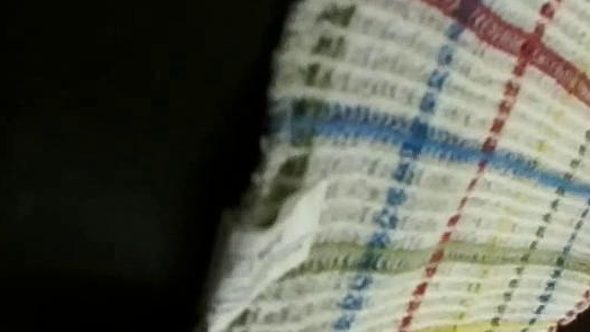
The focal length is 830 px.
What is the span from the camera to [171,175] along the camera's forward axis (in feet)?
0.427

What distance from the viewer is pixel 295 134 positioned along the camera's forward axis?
0.484 feet

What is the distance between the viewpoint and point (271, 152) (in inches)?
5.69

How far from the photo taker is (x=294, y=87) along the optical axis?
0.469 feet

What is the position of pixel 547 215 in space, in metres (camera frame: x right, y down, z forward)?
(0.086, 0.017, 0.286)

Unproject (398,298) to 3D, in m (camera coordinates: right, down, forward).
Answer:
(0.026, 0.034, 0.211)

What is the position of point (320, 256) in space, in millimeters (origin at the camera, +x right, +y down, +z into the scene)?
(5, 19, 171)

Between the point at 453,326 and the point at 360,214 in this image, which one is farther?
the point at 453,326

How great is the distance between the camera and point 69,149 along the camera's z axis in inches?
4.40

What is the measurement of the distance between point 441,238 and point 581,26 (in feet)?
0.238

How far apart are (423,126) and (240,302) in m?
0.061

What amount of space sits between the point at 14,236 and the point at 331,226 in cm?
7.5

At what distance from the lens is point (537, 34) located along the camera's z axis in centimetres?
21.6

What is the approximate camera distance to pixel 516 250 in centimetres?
27.4

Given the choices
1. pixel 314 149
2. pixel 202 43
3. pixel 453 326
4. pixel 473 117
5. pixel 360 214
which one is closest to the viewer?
pixel 202 43

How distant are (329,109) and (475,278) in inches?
4.70

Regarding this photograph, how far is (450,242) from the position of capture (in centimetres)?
22.5

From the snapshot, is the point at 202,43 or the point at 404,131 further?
the point at 404,131

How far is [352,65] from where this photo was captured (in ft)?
0.504

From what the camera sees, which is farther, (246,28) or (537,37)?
(537,37)

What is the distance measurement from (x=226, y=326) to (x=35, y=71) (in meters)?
0.068

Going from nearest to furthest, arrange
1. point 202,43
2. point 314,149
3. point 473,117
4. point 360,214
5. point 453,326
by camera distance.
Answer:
point 202,43 < point 314,149 < point 360,214 < point 473,117 < point 453,326

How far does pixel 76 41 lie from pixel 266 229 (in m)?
0.054
